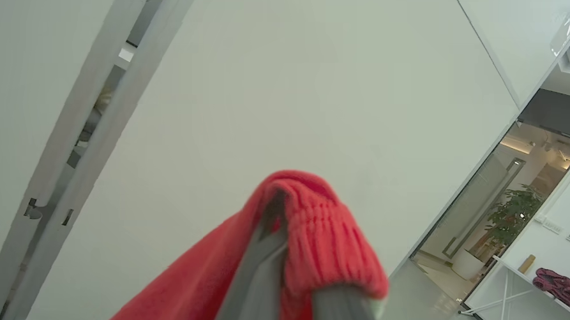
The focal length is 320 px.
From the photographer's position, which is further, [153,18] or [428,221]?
[428,221]

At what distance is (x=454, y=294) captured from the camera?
365.8cm

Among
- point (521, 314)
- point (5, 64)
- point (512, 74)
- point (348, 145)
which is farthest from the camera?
point (521, 314)

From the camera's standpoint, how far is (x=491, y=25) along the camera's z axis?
0.770 meters

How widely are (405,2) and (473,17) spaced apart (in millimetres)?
219

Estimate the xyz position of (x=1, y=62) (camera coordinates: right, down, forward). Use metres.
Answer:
(-0.382, -0.131, 0.410)

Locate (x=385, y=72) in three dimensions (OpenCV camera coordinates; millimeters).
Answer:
(220, -191, 692)

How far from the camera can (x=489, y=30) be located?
30.42 inches

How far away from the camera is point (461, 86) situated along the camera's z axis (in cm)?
82.1

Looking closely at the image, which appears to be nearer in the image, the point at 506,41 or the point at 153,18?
the point at 153,18

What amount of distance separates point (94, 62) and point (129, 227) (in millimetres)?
304

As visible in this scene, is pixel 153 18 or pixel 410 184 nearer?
pixel 153 18

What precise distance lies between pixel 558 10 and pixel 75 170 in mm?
1264

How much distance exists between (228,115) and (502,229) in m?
4.392

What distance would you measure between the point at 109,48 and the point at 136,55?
3.8cm

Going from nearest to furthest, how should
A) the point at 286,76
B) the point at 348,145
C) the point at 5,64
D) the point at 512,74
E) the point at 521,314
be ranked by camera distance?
the point at 5,64 < the point at 286,76 < the point at 348,145 < the point at 512,74 < the point at 521,314

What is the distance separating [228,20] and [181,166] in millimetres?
271

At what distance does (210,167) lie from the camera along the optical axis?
2.015 feet

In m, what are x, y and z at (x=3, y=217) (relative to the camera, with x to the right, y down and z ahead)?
(-0.456, 0.093, 0.489)

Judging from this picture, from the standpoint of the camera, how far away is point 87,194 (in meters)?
0.537

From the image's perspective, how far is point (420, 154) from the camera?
874 mm

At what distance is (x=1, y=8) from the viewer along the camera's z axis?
15.14 inches

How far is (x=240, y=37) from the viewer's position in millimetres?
528
